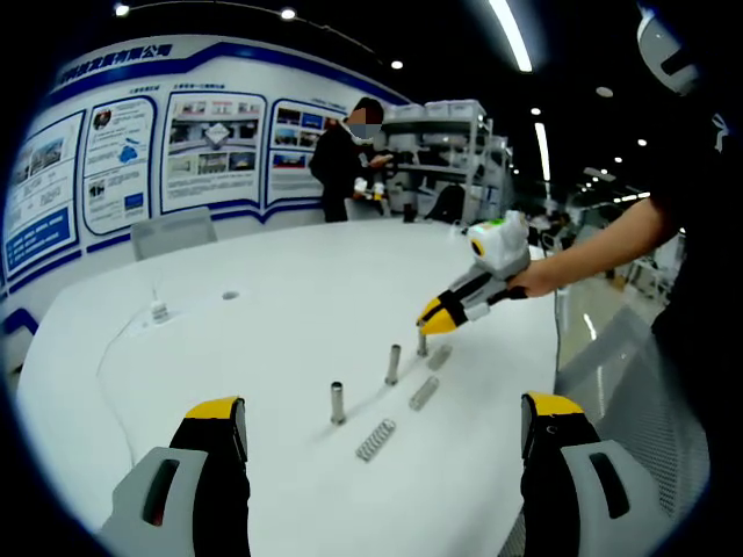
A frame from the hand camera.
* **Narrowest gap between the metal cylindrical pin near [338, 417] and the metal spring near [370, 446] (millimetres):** 34 millimeters
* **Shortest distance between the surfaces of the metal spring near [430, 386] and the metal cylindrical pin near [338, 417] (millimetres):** 78 millimeters
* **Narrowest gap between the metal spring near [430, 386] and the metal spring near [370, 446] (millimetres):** 37 millimeters
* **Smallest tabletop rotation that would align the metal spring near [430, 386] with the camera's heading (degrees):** 39°
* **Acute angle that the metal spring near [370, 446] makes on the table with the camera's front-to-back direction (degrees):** 36°
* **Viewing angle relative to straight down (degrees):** 68°
